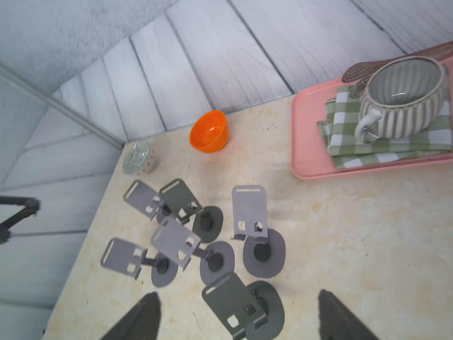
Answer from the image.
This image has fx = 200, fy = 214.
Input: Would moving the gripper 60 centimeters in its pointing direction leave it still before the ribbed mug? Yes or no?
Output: no
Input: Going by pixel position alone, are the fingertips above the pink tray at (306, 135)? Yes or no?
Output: no
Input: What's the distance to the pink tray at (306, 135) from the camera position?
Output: 41.6 centimeters
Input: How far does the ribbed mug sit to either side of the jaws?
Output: right 23.4 centimeters
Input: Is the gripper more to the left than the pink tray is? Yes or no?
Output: yes
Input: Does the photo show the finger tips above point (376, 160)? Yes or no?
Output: no
